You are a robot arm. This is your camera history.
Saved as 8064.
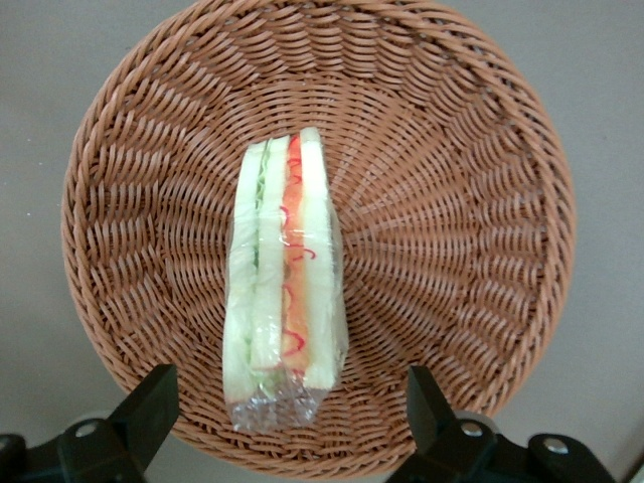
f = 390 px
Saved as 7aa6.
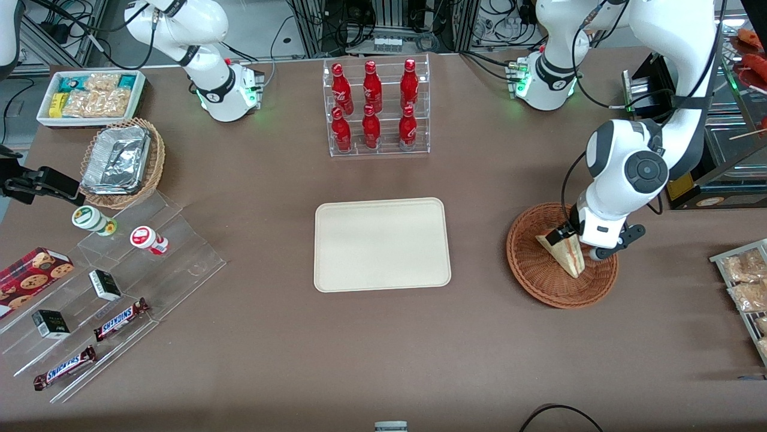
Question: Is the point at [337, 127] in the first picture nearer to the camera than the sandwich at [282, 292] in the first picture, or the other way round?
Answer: the sandwich at [282, 292] in the first picture

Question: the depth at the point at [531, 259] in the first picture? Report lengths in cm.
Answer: 22.5 centimetres

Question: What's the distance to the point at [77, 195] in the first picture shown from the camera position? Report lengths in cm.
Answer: 22.2 centimetres

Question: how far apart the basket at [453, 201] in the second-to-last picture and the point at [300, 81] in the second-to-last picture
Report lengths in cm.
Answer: 12.4 centimetres

